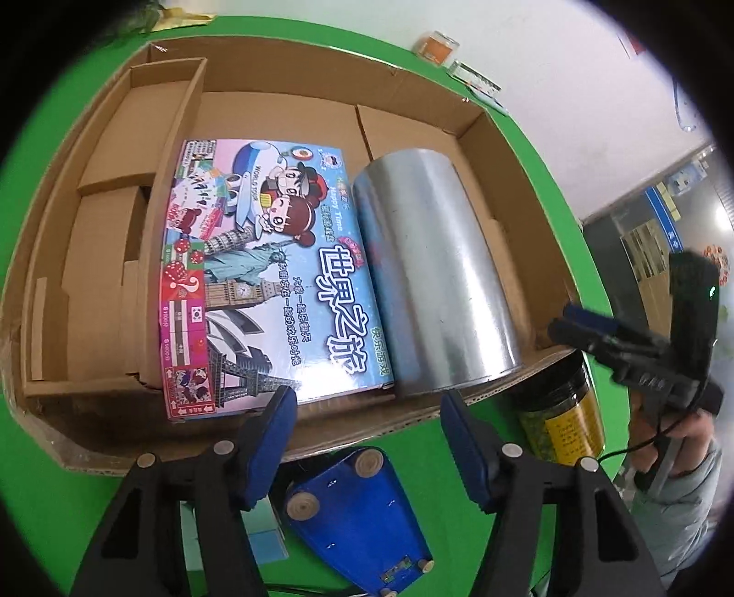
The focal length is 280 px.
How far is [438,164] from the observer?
164mm

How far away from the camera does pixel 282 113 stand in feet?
0.690

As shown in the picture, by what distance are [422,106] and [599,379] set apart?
1.583ft

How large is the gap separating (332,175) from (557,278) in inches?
9.00

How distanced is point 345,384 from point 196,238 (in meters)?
0.107

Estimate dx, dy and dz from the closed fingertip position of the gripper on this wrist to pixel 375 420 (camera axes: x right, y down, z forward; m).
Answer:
(0.004, 0.018, 0.006)

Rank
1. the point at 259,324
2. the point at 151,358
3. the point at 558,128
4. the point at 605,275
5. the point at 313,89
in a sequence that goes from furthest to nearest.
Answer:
the point at 605,275 > the point at 558,128 > the point at 313,89 > the point at 259,324 > the point at 151,358

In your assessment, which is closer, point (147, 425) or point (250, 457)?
point (250, 457)

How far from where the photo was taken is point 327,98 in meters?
0.241

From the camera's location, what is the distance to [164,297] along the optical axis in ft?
0.343

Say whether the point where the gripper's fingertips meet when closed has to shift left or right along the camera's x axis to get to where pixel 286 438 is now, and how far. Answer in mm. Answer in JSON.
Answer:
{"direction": "left", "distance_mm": 28}

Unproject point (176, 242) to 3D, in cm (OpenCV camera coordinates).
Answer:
(-9.5, -3.7, 11.5)

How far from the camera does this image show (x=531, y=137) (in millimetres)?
899

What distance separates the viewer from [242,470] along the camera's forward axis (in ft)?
0.206

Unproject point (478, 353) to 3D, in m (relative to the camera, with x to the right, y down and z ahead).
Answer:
(0.057, 0.019, 0.138)

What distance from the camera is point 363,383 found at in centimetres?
14.4

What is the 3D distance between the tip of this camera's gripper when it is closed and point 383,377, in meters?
0.022

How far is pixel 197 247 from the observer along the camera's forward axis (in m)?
0.120

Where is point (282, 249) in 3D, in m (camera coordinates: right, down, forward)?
(-0.045, -0.035, 0.143)

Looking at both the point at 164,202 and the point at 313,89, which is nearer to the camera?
the point at 164,202

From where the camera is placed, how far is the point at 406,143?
0.268m

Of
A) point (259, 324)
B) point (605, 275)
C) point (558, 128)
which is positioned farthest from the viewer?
point (605, 275)

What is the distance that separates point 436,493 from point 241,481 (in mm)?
168

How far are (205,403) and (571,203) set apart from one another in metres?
2.166

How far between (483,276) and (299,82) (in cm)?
26.6

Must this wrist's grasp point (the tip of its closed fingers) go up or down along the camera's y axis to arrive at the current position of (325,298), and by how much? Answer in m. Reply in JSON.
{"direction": "up", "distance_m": 0.044}

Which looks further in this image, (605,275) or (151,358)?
(605,275)
